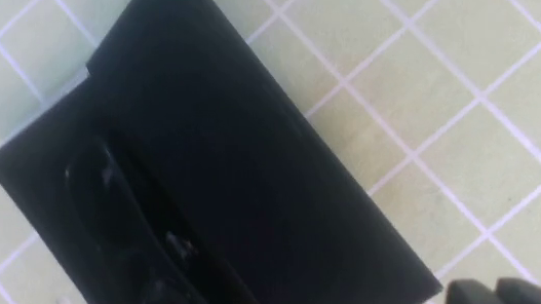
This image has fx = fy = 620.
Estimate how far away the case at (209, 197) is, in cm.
26.9
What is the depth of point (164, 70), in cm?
25.8
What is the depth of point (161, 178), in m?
0.270
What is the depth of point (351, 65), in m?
0.301
